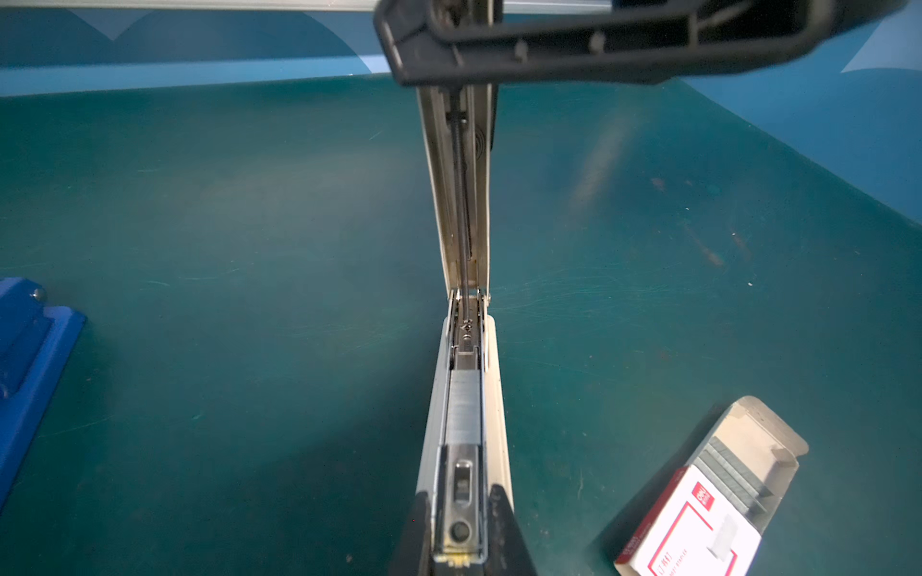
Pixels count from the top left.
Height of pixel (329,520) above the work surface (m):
0.000
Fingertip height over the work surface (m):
0.065
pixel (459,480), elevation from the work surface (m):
0.081
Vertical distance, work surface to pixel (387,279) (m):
0.000
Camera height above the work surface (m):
0.170
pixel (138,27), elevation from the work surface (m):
0.031
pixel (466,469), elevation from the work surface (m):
0.080
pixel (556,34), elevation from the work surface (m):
0.154
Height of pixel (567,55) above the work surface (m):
0.152
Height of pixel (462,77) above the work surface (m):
0.145
